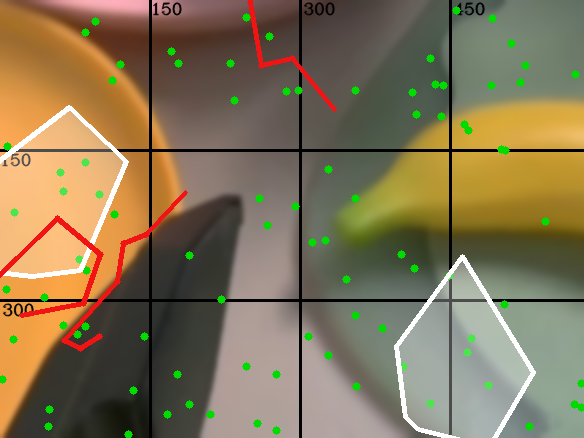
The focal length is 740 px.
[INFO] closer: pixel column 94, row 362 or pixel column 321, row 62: pixel column 94, row 362
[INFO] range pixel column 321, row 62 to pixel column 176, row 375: 6.3 in
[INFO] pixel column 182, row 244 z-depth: 4.3 in
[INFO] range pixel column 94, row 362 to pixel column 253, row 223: 4.8 in
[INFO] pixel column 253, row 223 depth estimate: 8.3 in
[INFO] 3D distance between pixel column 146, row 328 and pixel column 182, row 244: 0.7 in
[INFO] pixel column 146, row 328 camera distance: 3.7 in
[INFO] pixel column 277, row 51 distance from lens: 9.4 in
